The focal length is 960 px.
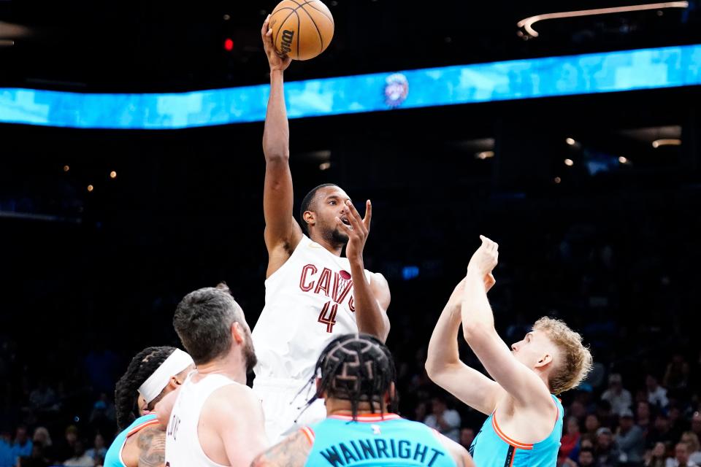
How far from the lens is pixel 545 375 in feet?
12.9

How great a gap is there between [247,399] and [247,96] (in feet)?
50.0

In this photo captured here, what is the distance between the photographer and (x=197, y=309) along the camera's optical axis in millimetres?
3240

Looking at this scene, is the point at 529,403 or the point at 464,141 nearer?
the point at 529,403

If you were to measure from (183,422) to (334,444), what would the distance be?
757 millimetres

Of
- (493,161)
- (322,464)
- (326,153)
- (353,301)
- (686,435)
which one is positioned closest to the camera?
(322,464)

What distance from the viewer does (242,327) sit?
3.29 meters

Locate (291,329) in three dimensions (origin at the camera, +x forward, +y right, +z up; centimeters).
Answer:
(443, -27, -44)

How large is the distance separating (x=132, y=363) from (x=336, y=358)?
5.37 feet

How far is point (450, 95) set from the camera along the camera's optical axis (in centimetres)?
1630

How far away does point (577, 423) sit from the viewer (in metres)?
10.4

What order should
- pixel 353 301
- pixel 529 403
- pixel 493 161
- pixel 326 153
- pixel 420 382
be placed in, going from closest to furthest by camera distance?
pixel 529 403 < pixel 353 301 < pixel 420 382 < pixel 493 161 < pixel 326 153

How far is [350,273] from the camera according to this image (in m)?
4.48

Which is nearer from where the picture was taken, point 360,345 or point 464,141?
point 360,345

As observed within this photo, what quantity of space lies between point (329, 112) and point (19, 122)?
6.11 metres

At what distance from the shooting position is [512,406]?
3799mm

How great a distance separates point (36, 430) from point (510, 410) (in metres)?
11.4

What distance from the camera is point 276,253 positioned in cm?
458

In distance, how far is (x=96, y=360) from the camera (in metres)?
16.2

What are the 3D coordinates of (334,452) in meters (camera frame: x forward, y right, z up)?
(2.60, -0.04, -0.60)

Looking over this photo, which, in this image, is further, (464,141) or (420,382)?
(464,141)

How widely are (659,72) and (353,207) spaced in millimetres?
11805

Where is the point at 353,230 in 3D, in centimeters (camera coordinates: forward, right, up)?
(417, 1, 1)
